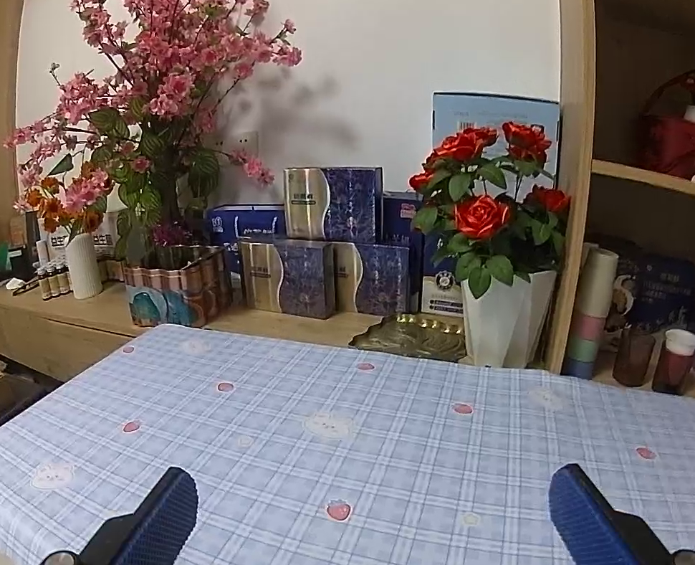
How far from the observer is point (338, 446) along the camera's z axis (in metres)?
0.505

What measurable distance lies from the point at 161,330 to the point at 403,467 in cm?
61.7

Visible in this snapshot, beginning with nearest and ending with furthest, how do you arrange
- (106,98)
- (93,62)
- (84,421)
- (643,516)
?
(643,516), (84,421), (106,98), (93,62)

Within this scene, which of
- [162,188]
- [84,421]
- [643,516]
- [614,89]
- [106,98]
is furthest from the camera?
[162,188]

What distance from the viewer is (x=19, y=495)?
379 mm

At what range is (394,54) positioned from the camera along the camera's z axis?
961mm

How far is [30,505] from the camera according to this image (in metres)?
0.367

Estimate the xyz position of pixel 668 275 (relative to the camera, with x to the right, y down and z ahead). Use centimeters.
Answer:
(68.6, -4.1, 77.2)

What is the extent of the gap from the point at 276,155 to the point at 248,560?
100.9 cm

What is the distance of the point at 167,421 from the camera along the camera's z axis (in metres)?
0.549

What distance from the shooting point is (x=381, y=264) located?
3.106ft

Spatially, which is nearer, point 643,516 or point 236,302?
point 643,516

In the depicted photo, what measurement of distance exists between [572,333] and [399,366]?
30.1 centimetres

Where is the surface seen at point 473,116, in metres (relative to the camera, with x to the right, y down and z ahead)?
(0.257, -0.357, 0.860)

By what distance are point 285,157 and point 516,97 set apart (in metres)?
0.602

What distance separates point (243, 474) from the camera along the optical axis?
45.4cm

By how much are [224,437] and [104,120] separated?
0.896m

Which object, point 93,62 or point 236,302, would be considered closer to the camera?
point 236,302

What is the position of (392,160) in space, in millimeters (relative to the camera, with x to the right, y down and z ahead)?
(104, -297, 1038)

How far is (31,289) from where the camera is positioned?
134.6 cm

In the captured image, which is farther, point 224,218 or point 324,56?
point 224,218

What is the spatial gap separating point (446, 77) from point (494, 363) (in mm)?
656

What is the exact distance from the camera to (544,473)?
437 mm
